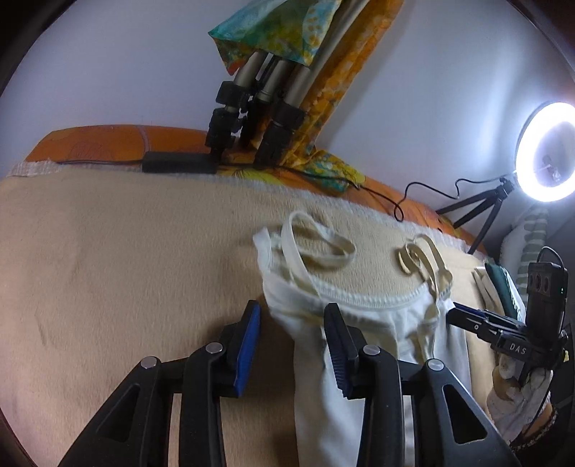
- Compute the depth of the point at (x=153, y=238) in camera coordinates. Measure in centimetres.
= 12
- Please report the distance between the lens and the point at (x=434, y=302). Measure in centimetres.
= 19
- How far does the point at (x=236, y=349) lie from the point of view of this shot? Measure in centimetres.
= 8
